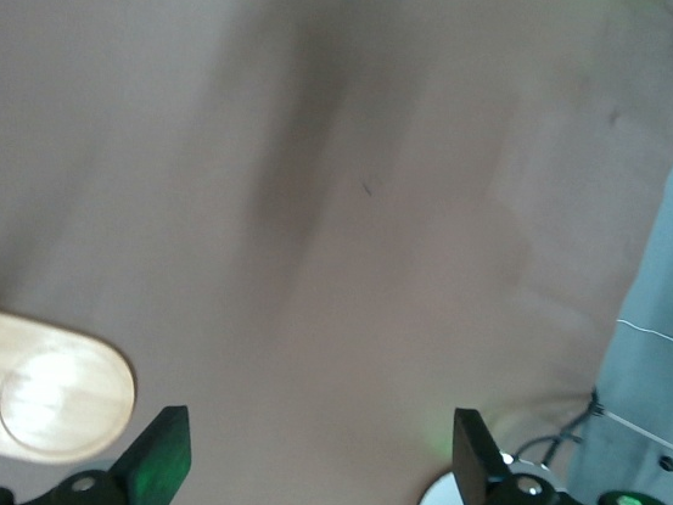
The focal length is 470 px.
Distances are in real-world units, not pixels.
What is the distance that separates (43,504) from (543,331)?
29.32 inches

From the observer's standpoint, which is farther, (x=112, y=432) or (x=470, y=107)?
(x=470, y=107)

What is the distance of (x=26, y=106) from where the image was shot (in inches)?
19.47

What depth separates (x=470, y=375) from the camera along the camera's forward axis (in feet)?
2.27

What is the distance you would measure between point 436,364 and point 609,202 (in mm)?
406

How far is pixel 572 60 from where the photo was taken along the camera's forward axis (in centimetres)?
72.9

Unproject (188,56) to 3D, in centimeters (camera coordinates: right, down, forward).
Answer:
(-16.9, -22.3, 54.3)

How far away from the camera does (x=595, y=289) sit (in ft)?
2.52

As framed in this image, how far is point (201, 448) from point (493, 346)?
1.423ft

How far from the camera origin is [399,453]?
2.162ft

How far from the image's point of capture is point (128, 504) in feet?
0.36

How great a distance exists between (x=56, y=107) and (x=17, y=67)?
0.05 m

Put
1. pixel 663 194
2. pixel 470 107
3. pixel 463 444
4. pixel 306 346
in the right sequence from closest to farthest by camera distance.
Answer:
pixel 463 444 → pixel 306 346 → pixel 470 107 → pixel 663 194

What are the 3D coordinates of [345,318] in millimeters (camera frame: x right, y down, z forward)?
(12, 87, 622)

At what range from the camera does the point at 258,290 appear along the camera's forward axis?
582 millimetres

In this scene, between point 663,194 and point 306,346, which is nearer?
point 306,346

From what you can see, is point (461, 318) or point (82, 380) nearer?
point (82, 380)

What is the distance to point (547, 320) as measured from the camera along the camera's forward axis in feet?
2.42

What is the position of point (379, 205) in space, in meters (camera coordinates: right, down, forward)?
(0.057, -0.063, 0.631)

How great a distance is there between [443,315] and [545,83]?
390mm

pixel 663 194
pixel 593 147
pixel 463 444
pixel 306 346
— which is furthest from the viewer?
pixel 663 194

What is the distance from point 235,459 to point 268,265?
24.4 cm

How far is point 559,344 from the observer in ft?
2.45
